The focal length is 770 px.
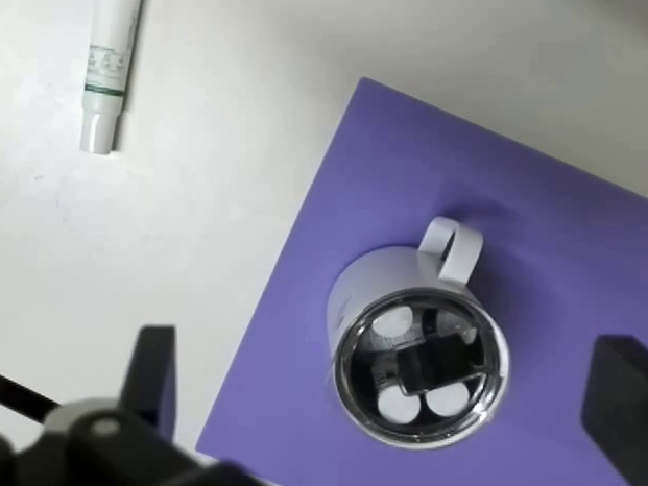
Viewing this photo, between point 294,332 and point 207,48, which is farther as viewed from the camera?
point 294,332

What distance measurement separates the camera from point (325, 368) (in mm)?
482

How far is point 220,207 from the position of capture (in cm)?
45.8

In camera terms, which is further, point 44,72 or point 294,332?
point 294,332

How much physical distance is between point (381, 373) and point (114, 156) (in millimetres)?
203

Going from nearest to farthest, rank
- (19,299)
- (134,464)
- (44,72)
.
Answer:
(134,464)
(44,72)
(19,299)

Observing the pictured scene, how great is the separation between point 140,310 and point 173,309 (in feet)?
0.070

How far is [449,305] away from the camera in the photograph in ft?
1.228

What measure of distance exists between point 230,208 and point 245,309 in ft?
0.212

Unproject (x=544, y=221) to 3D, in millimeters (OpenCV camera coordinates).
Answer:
(127, -12, 463)

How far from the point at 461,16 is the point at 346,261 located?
5.99 inches

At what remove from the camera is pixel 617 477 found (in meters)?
0.503

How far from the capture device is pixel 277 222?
1.512ft

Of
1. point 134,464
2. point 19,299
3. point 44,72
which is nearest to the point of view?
point 134,464

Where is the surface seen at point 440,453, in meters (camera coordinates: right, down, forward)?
(0.074, 0.135, 0.496)

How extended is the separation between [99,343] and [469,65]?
0.278 meters

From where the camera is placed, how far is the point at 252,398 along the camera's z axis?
48.5 cm

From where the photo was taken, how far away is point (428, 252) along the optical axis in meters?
0.455

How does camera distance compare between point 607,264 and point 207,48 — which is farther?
point 607,264

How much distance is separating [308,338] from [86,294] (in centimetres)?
14.2

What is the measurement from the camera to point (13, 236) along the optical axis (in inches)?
18.01

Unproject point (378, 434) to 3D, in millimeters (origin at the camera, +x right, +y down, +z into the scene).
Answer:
(27, 96, 385)

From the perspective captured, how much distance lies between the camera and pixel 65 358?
0.476 m
